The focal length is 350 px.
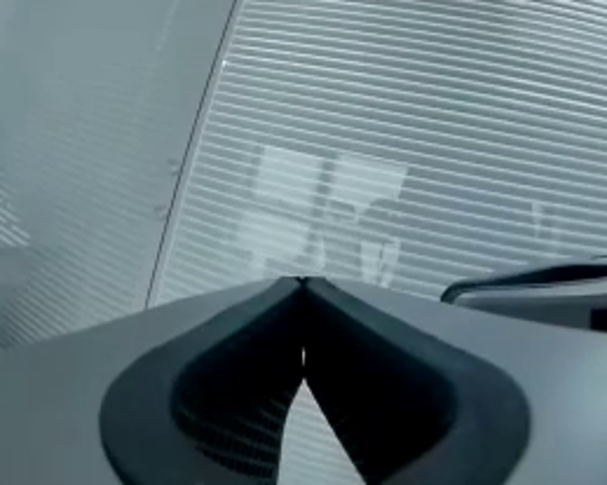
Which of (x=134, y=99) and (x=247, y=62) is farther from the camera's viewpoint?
(x=134, y=99)

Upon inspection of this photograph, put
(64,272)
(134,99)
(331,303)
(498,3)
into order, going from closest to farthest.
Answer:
(331,303) → (498,3) → (134,99) → (64,272)

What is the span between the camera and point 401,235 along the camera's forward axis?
659mm

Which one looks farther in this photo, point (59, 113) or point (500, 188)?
point (59, 113)

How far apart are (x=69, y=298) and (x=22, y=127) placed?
511mm

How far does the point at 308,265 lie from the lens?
697 mm

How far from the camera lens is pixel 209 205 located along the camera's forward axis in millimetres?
726

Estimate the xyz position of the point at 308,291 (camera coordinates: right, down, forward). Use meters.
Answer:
(0.002, 0.016, 0.120)

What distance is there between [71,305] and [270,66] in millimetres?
756

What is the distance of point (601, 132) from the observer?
1.863 feet

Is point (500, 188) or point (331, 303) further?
point (500, 188)

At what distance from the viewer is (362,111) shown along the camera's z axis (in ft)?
2.133

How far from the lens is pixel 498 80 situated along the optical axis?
59.4 cm

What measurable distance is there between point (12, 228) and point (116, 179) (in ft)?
1.337

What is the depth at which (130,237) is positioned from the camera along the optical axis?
2.544ft

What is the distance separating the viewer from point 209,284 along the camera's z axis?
73.9cm

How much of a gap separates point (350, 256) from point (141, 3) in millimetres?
818

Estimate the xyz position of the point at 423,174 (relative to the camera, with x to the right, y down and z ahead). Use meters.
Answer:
(0.223, -0.117, 0.642)

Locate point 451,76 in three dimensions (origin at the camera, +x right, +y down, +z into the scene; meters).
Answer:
(0.295, -0.304, 0.610)

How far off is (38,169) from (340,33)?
87.0 cm

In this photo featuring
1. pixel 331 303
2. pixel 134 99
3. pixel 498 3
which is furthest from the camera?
pixel 134 99

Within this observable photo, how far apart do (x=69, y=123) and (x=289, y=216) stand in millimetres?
644

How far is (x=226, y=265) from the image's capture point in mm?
730
